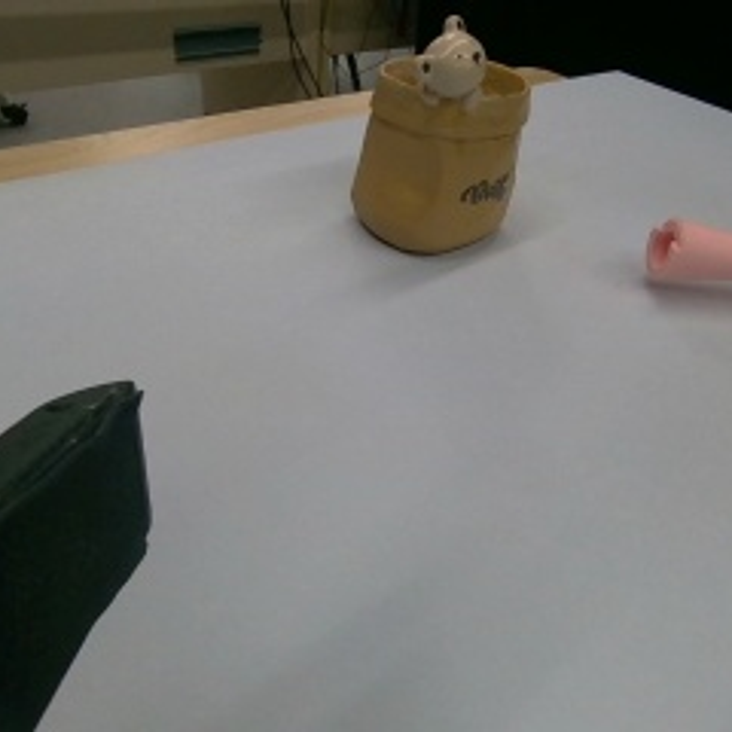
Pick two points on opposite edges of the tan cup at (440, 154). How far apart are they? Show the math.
True size: about 7.7 cm
Edge pixels: (363, 137), (515, 171)
Size in the image = sqrt((515 - 363)^2 + (171 - 137)^2) = 156 px
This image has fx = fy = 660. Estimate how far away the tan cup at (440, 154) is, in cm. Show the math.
Depth = focal length * true size / size in the image = 660 * 7.7 / 156 = 32.6 cm
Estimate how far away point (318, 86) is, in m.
1.690
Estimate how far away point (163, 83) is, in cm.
219.4
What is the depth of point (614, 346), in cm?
29.2
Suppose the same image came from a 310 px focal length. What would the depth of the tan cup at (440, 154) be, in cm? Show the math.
Depth = focal length * true size / size in the image = 310 * 7.7 / 156 = 15.3 cm
